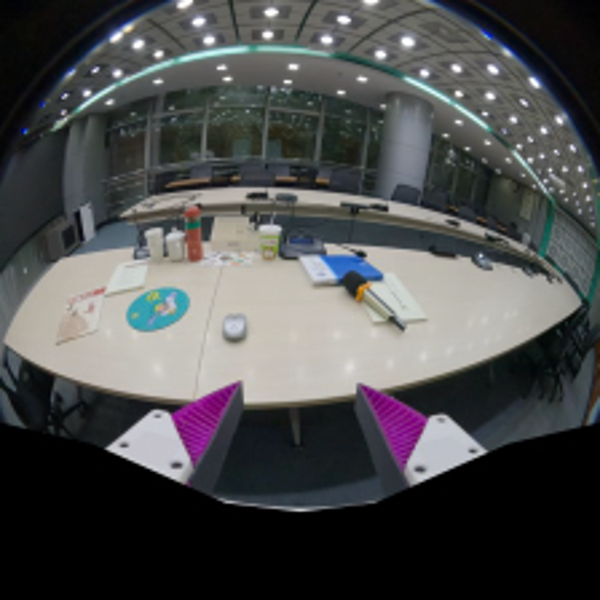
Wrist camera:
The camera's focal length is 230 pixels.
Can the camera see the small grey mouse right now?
yes
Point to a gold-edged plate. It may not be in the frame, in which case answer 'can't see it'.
can't see it
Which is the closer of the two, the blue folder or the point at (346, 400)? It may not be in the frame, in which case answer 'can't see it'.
point at (346, 400)
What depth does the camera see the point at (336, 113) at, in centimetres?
428.0
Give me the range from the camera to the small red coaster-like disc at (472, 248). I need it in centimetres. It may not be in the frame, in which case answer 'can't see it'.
can't see it
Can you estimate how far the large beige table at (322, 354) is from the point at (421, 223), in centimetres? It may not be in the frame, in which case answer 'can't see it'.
224.1
